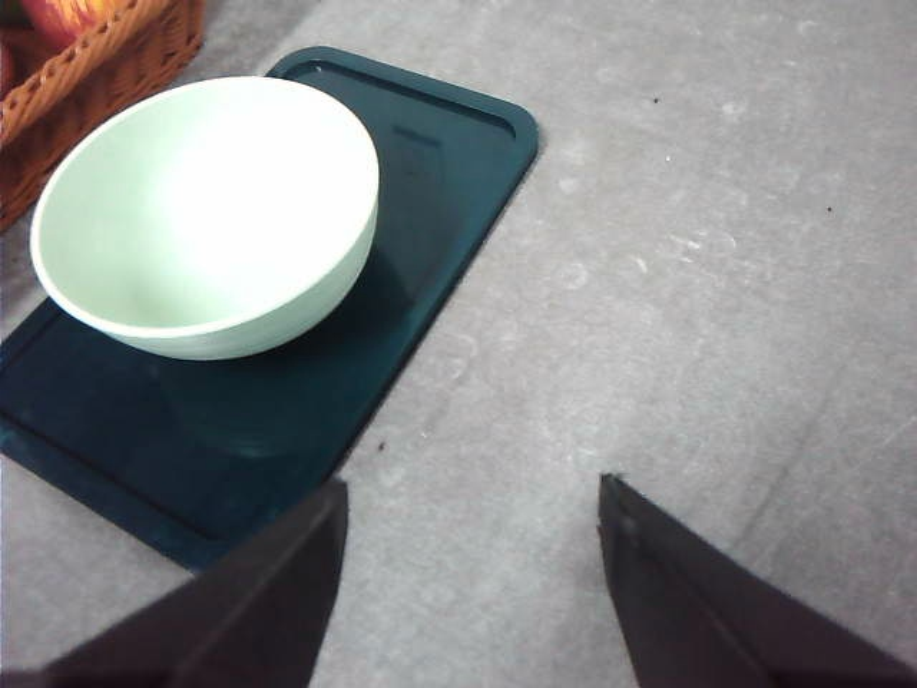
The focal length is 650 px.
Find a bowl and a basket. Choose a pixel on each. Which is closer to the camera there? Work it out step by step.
Bowl: at (205, 225), depth ≈ 30.1 cm
Basket: at (132, 53), depth ≈ 33.2 cm
Comparison: 30.1 < 33.2
Closer to the camera: bowl
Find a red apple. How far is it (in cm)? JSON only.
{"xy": [52, 27], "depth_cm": 32.5}
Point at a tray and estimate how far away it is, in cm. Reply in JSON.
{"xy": [189, 452], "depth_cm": 26.0}
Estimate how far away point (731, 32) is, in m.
0.378
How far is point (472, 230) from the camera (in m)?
0.305
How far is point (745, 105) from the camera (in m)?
0.347
